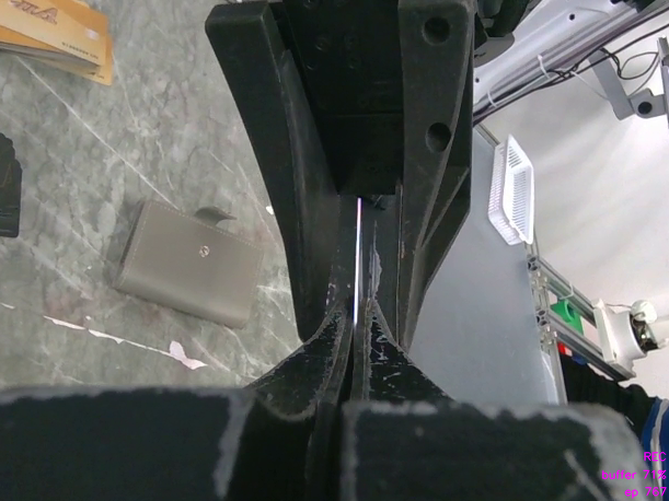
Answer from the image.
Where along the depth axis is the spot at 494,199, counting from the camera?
878mm

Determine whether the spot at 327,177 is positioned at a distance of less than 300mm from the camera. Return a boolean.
True

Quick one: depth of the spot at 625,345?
992mm

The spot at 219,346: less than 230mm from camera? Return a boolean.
False

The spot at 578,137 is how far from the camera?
1202mm

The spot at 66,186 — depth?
360mm

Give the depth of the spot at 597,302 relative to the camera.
1044mm

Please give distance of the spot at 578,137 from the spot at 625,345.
556mm

